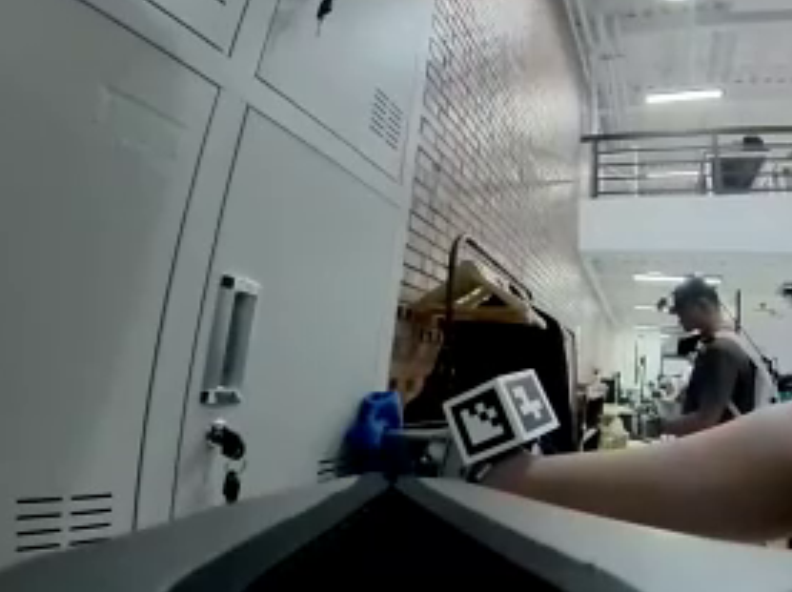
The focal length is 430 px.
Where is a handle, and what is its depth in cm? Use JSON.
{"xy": [235, 296], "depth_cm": 34.4}
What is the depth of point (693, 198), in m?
4.679
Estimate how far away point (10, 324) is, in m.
0.199
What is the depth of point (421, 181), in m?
1.717
